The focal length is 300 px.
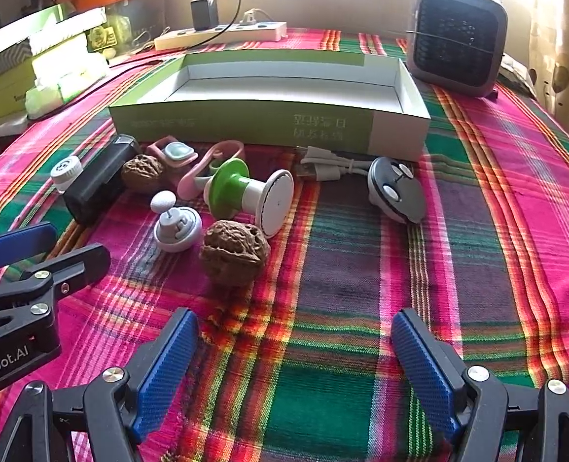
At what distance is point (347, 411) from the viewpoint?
94mm

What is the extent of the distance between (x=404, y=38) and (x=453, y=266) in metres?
0.619

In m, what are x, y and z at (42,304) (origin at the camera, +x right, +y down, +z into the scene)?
(-0.084, 0.025, 0.079)

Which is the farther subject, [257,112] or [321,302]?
[257,112]

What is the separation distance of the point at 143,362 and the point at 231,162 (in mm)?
102

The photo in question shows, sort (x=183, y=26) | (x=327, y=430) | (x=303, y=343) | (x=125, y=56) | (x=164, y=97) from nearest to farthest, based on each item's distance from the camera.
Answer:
(x=327, y=430) → (x=303, y=343) → (x=164, y=97) → (x=125, y=56) → (x=183, y=26)

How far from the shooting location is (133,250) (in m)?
0.149

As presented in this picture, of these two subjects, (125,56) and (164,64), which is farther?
(125,56)

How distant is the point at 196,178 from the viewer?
0.546 feet

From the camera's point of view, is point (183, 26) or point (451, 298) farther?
point (183, 26)

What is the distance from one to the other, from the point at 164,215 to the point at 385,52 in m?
0.448

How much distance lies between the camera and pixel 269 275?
13.7 centimetres

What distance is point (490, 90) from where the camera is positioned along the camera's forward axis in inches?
10.55

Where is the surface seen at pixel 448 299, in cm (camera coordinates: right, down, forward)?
(7.6, 3.2, 12.3)

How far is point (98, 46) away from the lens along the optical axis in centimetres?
52.6

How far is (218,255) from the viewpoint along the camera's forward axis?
0.117 meters

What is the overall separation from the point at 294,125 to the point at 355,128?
0.130 feet

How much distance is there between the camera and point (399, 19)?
1.656 ft

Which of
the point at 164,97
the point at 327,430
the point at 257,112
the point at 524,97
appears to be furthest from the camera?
the point at 524,97

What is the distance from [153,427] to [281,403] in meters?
0.049

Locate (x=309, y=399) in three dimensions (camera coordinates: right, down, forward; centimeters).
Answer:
(0.9, 6.1, 9.9)

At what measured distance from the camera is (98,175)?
0.533 feet
